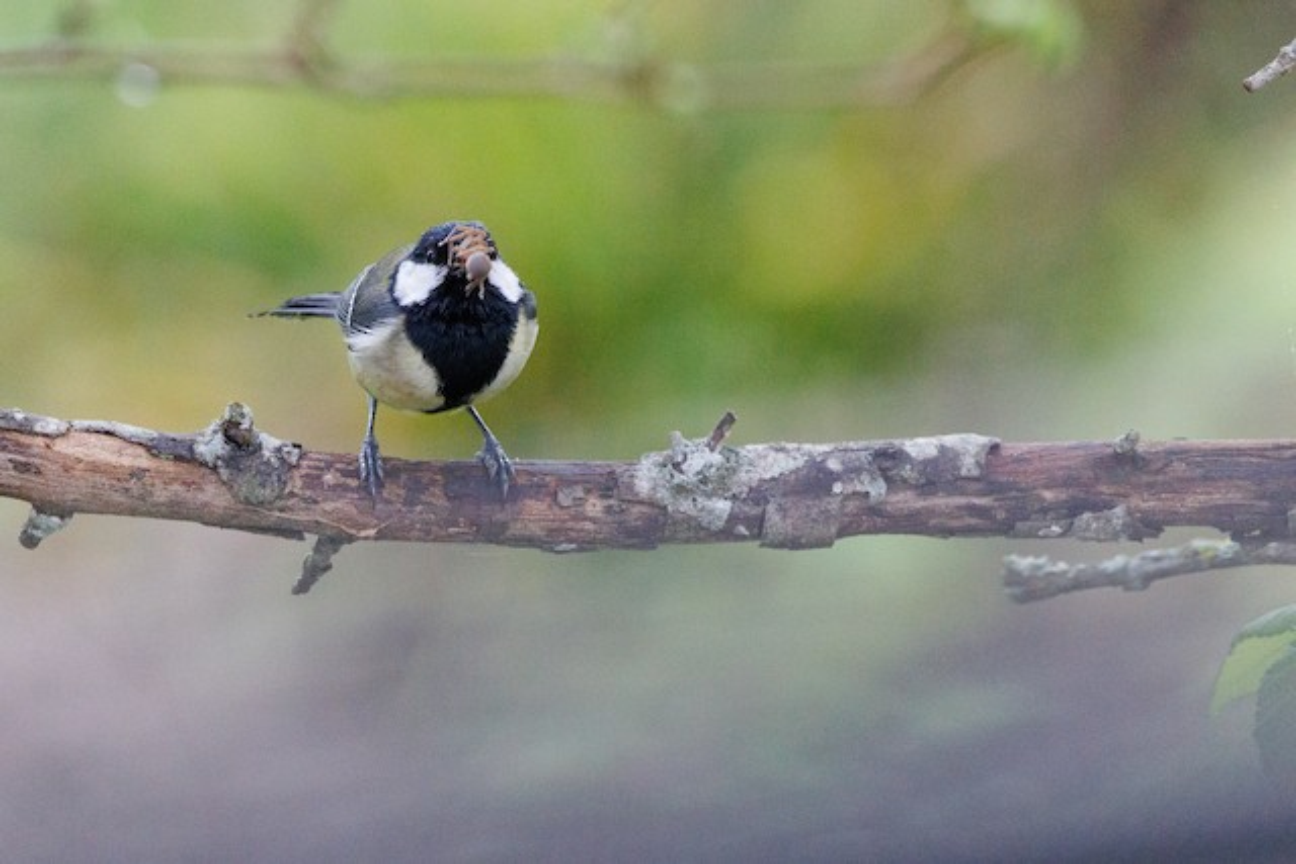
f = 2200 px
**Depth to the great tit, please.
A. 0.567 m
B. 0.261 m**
A

